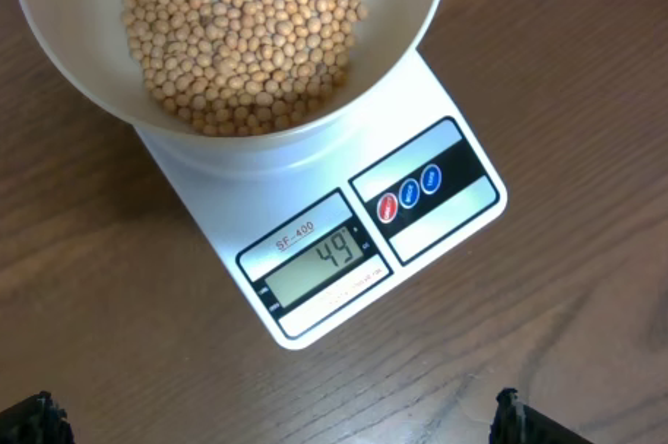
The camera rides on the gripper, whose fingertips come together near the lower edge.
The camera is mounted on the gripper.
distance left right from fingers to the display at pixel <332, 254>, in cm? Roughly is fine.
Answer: right by 3cm
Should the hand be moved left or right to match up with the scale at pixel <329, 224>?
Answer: right
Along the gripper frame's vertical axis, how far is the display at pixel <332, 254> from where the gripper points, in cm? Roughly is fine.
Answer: down by 4cm
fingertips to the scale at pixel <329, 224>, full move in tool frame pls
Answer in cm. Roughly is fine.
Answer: right by 3cm, down by 2cm and forward by 17cm
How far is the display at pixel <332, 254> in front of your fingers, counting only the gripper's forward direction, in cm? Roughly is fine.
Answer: ~16cm
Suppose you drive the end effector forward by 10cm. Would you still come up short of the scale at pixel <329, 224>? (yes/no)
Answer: yes
